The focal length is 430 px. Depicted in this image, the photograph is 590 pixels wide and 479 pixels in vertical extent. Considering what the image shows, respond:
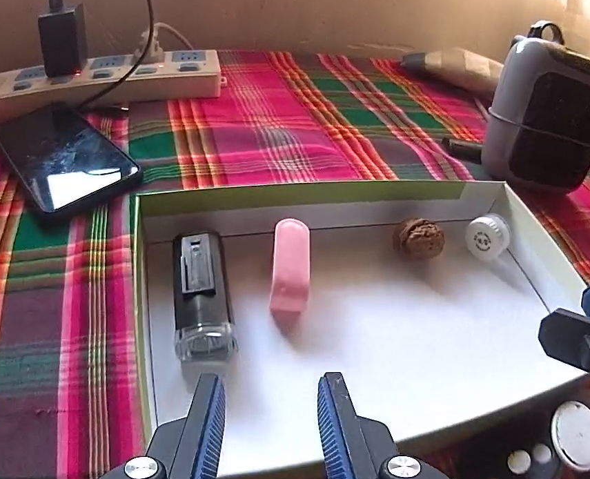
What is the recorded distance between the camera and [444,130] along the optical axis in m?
0.403

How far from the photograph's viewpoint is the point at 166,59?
1.257 feet

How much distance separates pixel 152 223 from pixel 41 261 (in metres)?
0.070

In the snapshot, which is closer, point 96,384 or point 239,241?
point 96,384

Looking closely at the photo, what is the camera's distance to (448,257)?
0.255 meters

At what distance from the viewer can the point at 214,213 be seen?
0.227m

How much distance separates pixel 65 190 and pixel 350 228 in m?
0.182

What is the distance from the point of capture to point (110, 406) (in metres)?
0.159

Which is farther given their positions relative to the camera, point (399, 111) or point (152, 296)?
point (399, 111)

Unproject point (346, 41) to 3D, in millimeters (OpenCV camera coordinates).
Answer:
(75, -278, 550)

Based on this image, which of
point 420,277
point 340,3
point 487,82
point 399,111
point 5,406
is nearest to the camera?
point 5,406

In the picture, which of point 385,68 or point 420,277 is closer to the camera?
point 420,277

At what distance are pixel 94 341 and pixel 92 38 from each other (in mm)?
430

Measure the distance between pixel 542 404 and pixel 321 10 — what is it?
523mm

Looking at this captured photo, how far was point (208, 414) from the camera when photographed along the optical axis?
0.095m

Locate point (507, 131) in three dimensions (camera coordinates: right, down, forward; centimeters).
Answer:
(17.1, -9.0, 30.6)

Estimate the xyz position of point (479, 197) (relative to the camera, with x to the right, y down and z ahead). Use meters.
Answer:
(0.127, -0.031, 0.274)

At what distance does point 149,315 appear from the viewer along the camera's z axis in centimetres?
19.3

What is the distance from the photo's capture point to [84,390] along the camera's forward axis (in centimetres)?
16.1

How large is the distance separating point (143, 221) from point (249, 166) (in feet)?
0.343

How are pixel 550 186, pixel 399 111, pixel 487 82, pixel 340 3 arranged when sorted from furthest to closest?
pixel 340 3 > pixel 487 82 > pixel 399 111 > pixel 550 186

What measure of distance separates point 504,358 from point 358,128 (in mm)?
238

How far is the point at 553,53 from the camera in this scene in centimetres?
26.1
